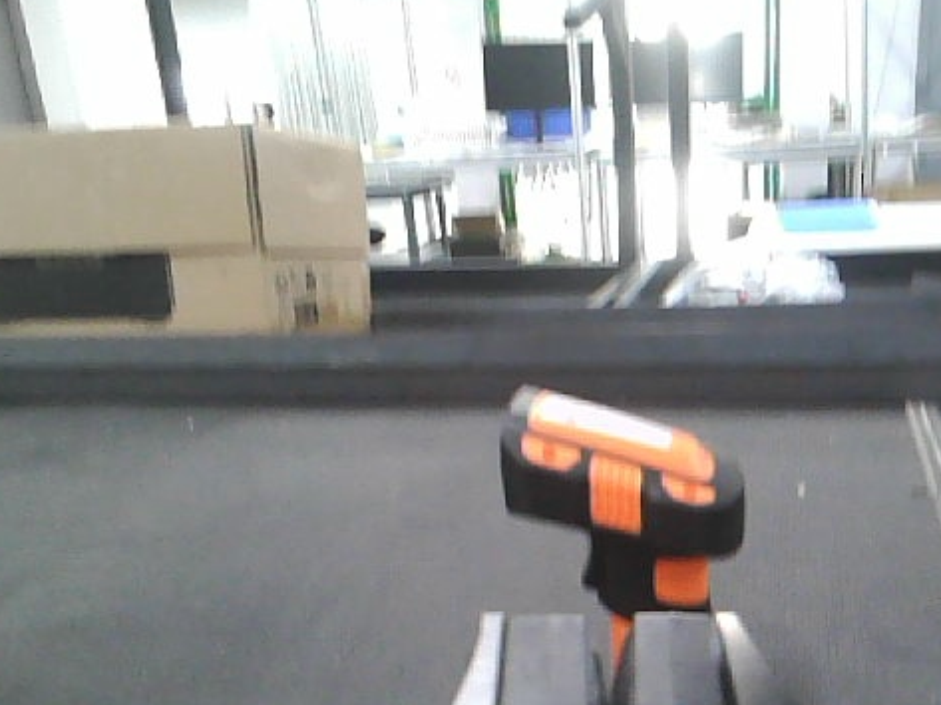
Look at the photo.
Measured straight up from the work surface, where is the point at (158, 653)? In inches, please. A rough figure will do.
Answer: 0in
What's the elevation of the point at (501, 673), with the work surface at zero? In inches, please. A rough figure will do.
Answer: 10in
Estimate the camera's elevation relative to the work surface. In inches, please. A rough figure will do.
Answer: 12in
